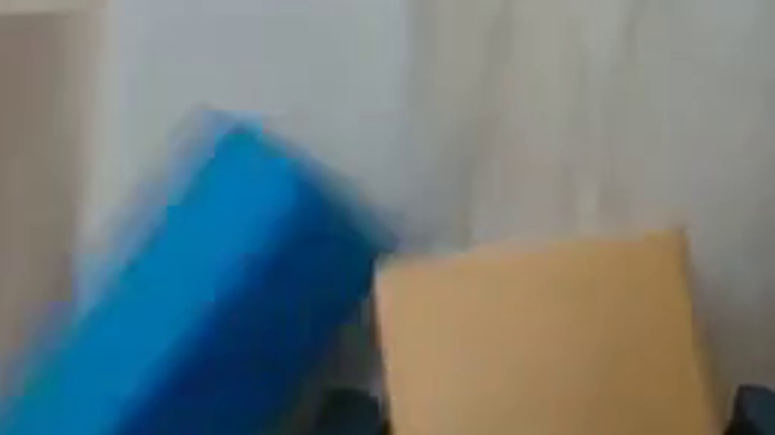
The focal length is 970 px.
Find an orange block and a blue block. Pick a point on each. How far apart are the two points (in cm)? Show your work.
Orange block: at (549, 382), depth ~ 9.0 cm
Blue block: at (171, 373), depth ~ 10.2 cm
Gap across the image ~ 3.9 cm
Depth gap = 10.2 - 9.0 = 1.2 cm
Straight-line distance = sqrt(gap across the image**2 + depth gap**2) = sqrt(3.9**2 + 1.2**2) = 4.1 cm
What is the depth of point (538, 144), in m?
0.12
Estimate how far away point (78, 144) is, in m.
0.13
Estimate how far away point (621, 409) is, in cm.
8.9
